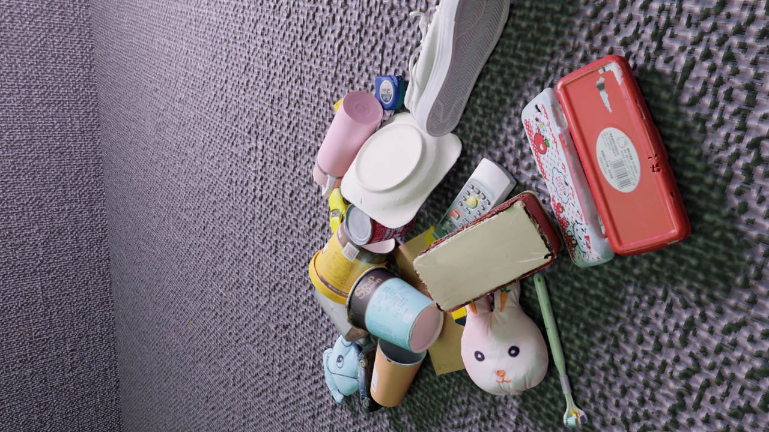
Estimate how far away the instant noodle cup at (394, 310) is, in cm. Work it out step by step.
Edge pixels: (353, 284), (435, 341)
Real span parallel to the image plane ≈ 15.0 cm
Apparent span = √((435 − 353)² + (341 − 284)²) = 100 px
Focal length ≈ 550 px
Depth = focal length × real span ÷ apparent span = 550 × 15.0 ÷ 100 = 82.5 cm
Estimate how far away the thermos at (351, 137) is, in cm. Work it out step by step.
Edge pixels: (369, 93), (323, 195)
Real span parallel to the image plane ≈ 18.3 cm
Apparent span = √((369 − 323)² + (195 − 93)²) = 112 px
Depth = focal length × real span ÷ apparent span = 550 × 18.3 ÷ 112 = 89.9 cm
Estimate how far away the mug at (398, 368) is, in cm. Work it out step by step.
Edge pixels: (401, 347), (384, 406)
Real span parallel to the image plane ≈ 10.0 cm
Apparent span = √((401 − 384)² + (406 − 347)²) = 61 px
Depth = focal length × real span ÷ apparent span = 550 × 10.0 ÷ 61 = 90.2 cm
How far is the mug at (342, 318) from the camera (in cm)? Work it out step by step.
Edge pixels: (313, 289), (357, 340)
Real span parallel to the image plane ≈ 11.9 cm
Apparent span = √((357 − 313)² + (340 − 289)²) = 67 px
Depth = focal length × real span ÷ apparent span = 550 × 11.9 ÷ 67 = 97.7 cm
